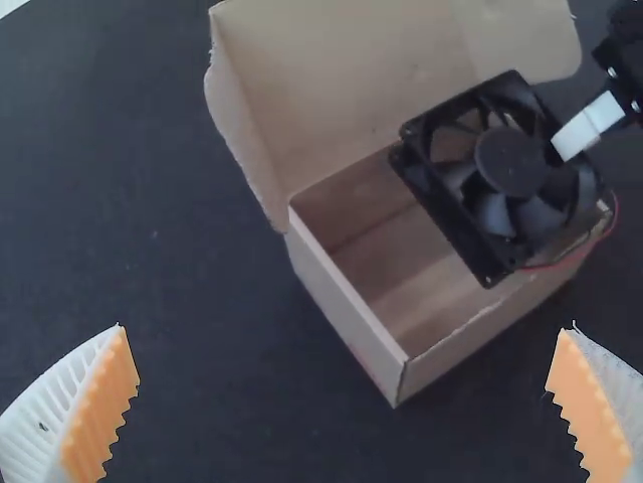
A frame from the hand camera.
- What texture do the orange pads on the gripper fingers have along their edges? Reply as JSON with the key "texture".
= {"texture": "jagged, saw-toothed ridges"}
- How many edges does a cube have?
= A cube has 12 edges.
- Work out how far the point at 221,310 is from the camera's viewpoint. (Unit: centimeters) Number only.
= 39.5
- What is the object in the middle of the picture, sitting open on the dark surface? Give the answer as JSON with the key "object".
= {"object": "cardboard box"}
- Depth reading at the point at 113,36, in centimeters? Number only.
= 58.4
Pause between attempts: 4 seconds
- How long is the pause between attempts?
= 4 seconds
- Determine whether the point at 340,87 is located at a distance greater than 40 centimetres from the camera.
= No
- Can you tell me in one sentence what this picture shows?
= A black cooling fan is held over an open cardboard box on a dark surface, with a gripper's white and orange fingers at the lower edges.
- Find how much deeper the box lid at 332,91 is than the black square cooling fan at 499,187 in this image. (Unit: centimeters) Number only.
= 4.9
